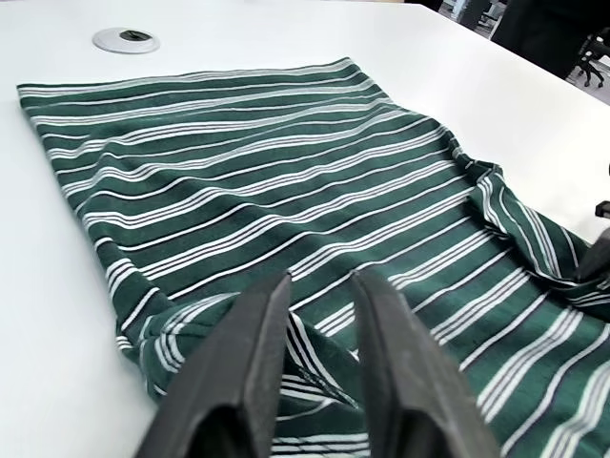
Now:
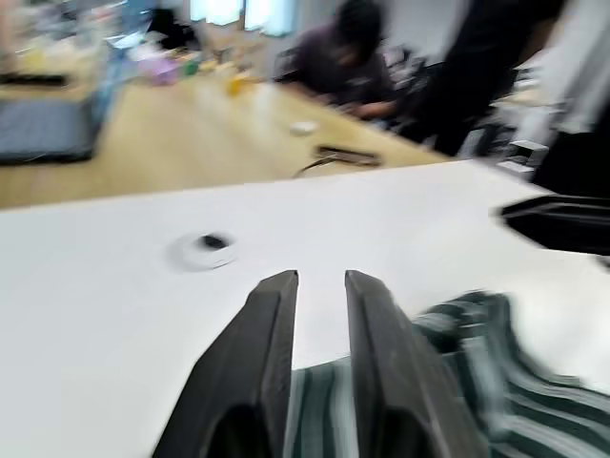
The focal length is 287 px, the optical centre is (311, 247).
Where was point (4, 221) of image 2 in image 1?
out of view
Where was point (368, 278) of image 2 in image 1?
on the gripper
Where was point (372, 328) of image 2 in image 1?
on the gripper
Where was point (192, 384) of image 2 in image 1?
on the gripper
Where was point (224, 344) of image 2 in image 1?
on the gripper
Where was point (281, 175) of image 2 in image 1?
out of view
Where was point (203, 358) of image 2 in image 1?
on the gripper
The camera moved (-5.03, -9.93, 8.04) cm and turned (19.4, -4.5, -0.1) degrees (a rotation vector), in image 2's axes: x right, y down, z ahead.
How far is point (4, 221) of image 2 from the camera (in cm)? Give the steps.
In image 1: out of view, so can't triangulate
Estimated depth ≈ 24.9 cm
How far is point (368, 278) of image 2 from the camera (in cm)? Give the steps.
In image 1: it moves with the camera, so can't triangulate
Estimated depth ≈ 8.3 cm
